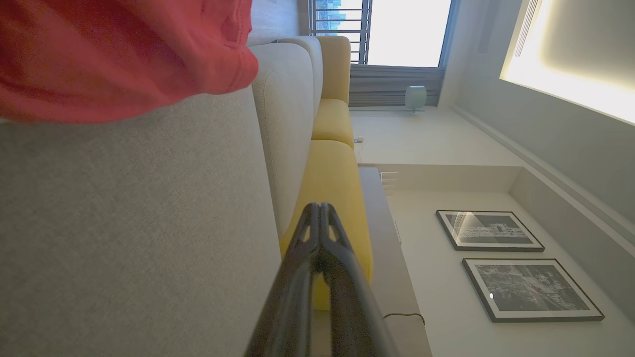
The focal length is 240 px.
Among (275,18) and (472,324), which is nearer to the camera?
(472,324)

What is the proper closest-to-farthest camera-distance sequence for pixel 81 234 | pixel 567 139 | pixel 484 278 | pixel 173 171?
1. pixel 81 234
2. pixel 173 171
3. pixel 484 278
4. pixel 567 139

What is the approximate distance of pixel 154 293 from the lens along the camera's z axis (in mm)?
169

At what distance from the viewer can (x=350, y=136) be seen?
175.2 cm

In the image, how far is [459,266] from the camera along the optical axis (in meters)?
1.436

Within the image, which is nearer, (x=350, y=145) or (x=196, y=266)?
(x=196, y=266)

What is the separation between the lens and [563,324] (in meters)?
1.130

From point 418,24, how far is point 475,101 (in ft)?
3.886

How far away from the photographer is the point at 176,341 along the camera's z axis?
19.4cm

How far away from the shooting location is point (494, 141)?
240.4 cm

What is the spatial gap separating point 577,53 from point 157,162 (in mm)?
2724

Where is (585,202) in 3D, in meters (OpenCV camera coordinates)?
(1.801, 0.213, 1.530)

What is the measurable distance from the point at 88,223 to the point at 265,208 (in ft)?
1.078

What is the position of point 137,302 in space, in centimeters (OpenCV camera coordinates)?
(-11.7, 8.7, 15.5)

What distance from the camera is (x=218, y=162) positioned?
0.255 metres

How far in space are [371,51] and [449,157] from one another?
1.821m

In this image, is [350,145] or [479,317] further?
[350,145]

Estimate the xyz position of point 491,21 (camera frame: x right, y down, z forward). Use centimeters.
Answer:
(195.9, -166.3, 261.9)

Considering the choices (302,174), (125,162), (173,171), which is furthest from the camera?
(302,174)

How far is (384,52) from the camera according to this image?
10.251 ft

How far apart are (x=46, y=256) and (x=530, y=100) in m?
2.985

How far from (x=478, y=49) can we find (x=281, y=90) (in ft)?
10.514

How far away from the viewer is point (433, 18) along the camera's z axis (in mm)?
2931
